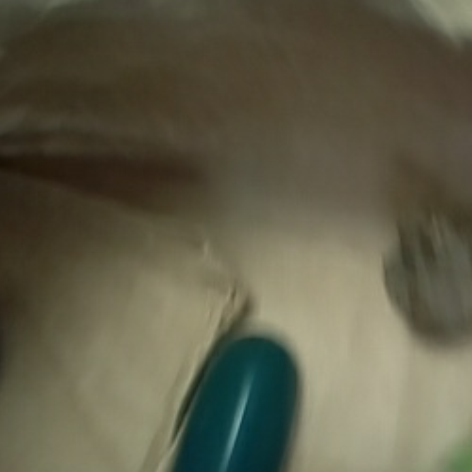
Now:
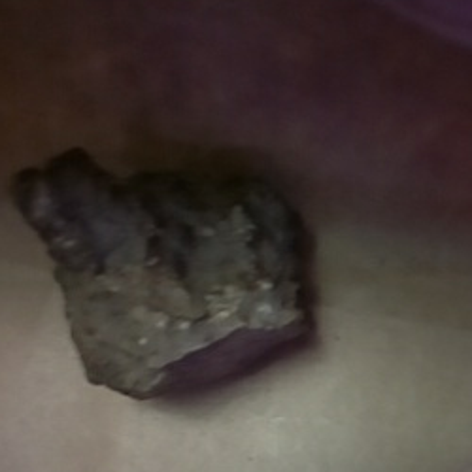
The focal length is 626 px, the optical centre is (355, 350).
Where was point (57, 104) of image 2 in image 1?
[395, 176]
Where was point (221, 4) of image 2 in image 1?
out of view
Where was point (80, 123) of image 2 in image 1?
[404, 187]
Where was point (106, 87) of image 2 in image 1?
[426, 172]
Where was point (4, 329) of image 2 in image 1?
[343, 294]
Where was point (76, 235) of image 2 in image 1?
[438, 256]
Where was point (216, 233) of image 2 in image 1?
out of view
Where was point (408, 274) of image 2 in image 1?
out of view
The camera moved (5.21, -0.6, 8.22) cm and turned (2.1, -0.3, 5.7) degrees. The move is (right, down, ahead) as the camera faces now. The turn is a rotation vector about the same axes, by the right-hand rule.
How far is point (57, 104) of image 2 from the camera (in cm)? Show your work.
Same point in image 1: (395, 176)
Lens distortion: too large to triangulate
Depth ≈ 9.1 cm
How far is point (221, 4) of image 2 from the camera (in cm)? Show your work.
Same point in image 1: out of view, so can't triangulate
Depth ≈ 8.1 cm
